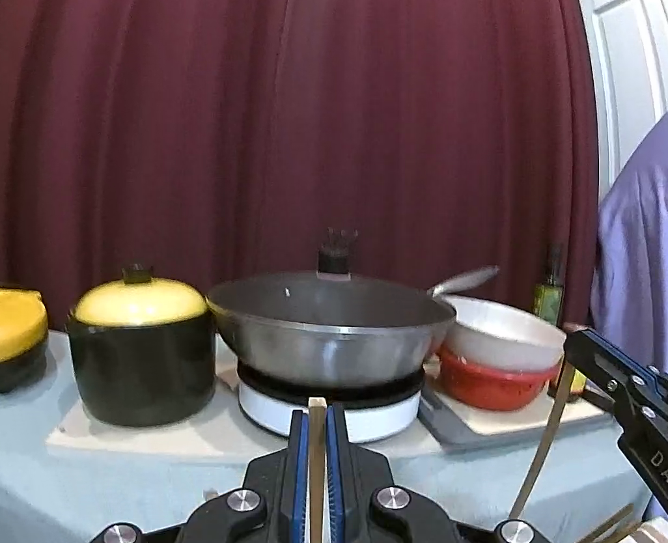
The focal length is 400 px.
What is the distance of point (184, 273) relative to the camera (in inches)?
33.32

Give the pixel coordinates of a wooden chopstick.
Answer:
(315, 508)

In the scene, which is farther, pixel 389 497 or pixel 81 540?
pixel 81 540

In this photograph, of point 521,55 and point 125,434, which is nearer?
point 125,434

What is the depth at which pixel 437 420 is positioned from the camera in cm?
51.3

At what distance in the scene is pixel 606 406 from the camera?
0.55m

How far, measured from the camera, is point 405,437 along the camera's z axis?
48.5 cm

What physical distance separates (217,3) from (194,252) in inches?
23.35

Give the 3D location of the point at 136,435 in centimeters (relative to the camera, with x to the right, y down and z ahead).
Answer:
(-24.9, 20.1, 42.7)

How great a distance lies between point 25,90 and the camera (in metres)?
0.67

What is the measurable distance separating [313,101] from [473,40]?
472mm

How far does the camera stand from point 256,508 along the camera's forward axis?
0.07 meters

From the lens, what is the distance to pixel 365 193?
872 millimetres

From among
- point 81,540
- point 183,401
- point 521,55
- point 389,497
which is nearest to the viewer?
point 389,497

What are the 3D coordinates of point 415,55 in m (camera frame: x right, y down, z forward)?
(0.198, -0.526, 0.849)

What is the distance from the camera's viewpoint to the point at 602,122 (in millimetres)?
895

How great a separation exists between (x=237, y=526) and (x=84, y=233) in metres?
0.90

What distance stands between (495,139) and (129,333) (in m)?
0.91
